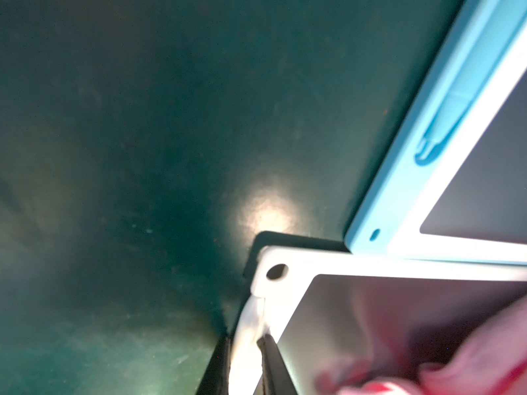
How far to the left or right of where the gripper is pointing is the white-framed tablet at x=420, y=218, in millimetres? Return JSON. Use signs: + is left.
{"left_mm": -62}
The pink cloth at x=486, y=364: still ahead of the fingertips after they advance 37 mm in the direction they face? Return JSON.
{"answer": false}
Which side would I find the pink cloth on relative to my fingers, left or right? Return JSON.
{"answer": "right"}
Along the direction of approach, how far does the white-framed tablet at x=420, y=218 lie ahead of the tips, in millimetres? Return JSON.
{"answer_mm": 6}
